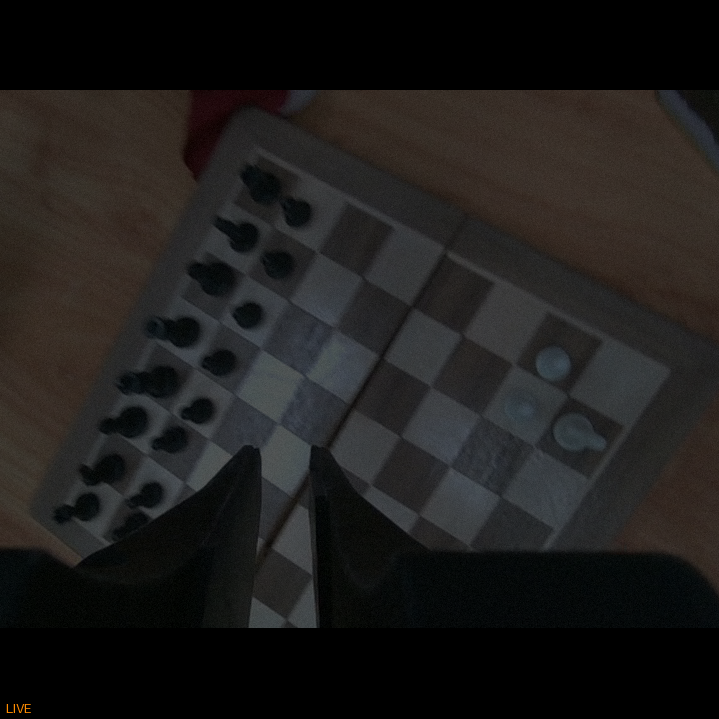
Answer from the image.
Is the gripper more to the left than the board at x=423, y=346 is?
yes
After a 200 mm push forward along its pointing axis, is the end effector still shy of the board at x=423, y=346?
no
